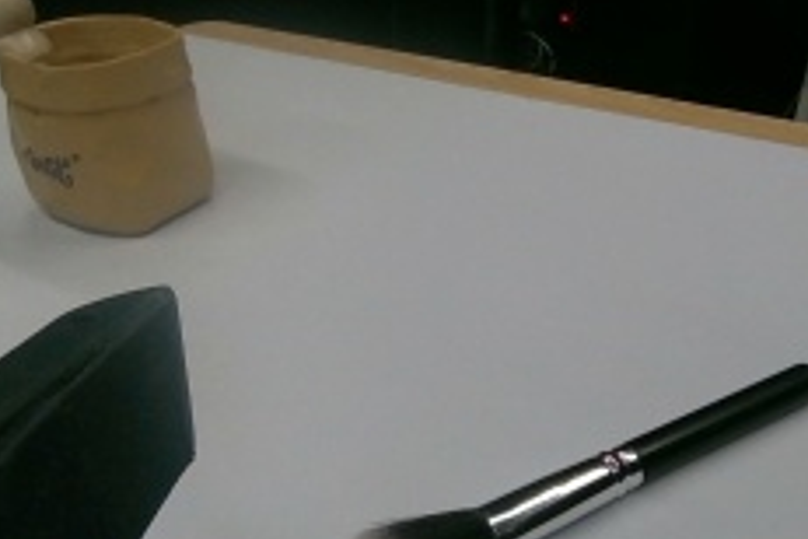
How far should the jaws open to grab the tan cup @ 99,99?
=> 7.6 centimeters
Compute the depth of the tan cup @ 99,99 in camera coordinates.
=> 29.8 centimeters
